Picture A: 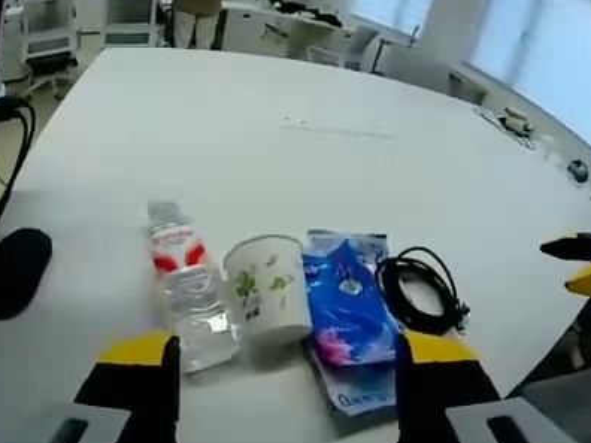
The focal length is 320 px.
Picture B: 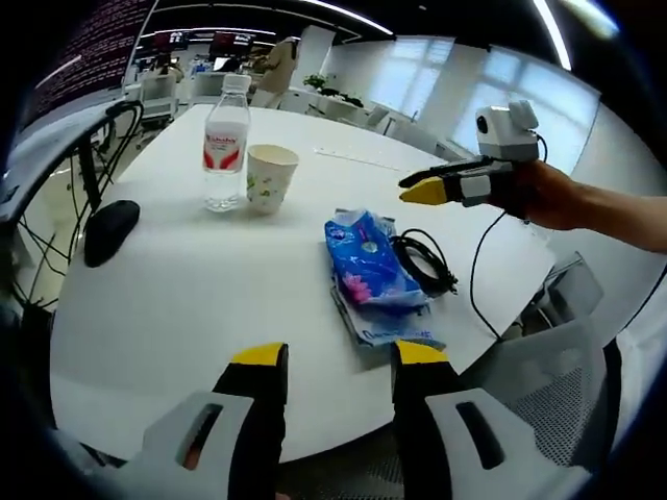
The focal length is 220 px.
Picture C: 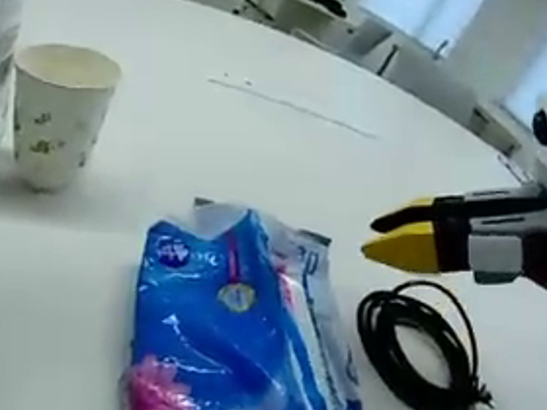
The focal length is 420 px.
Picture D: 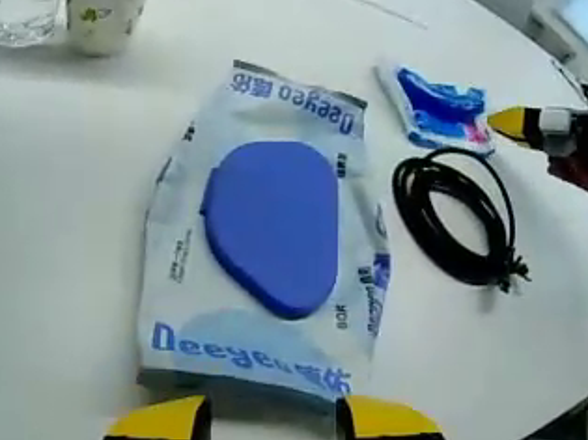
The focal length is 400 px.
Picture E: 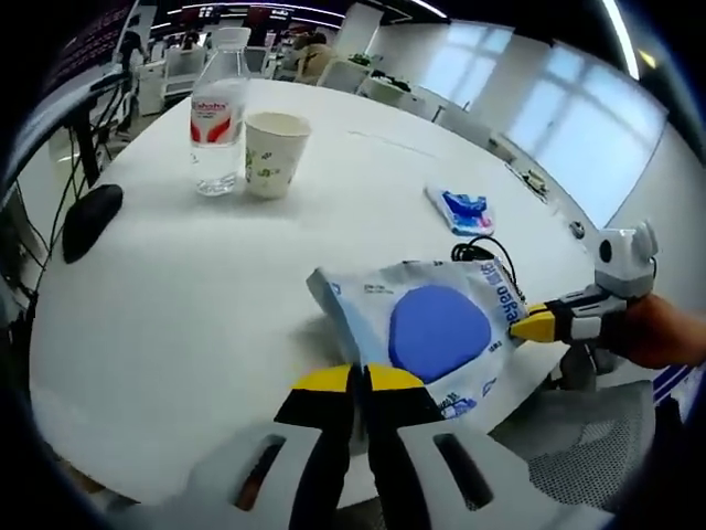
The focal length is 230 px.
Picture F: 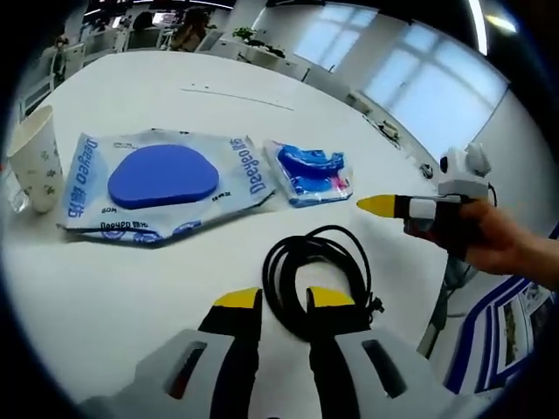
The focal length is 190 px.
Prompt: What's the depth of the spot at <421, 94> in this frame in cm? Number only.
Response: 155

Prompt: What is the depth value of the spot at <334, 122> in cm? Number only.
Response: 55

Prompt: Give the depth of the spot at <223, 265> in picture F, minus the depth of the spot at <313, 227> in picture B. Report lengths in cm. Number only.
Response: -17

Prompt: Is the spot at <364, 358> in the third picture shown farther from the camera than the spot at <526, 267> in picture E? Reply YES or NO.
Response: NO

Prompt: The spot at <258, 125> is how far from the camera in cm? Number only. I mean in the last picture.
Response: 29

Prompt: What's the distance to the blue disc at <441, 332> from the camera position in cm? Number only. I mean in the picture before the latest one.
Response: 16

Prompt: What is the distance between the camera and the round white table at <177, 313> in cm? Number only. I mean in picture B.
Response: 15

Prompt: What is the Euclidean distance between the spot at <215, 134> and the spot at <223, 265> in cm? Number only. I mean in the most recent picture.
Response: 18

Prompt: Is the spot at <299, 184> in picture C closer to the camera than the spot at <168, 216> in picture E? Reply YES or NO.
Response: NO

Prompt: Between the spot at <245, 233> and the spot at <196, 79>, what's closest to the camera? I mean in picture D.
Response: spot at <245, 233>

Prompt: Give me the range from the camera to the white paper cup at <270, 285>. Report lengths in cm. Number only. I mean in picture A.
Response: 24

